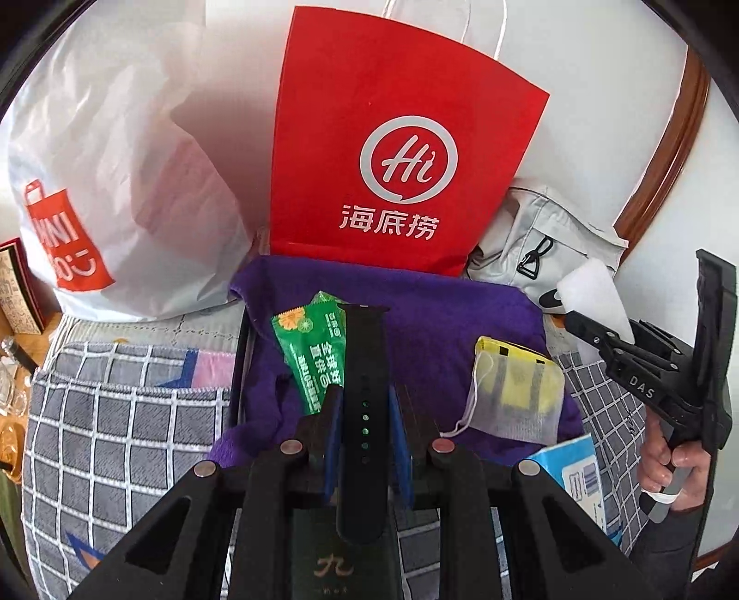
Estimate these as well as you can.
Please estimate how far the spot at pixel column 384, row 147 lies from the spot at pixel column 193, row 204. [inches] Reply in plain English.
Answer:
Approximately 6.1 inches.
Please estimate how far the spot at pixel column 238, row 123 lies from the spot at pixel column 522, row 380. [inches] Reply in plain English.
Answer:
Approximately 16.1 inches.
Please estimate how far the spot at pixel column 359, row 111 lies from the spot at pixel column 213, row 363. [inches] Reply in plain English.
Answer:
Approximately 9.4 inches.
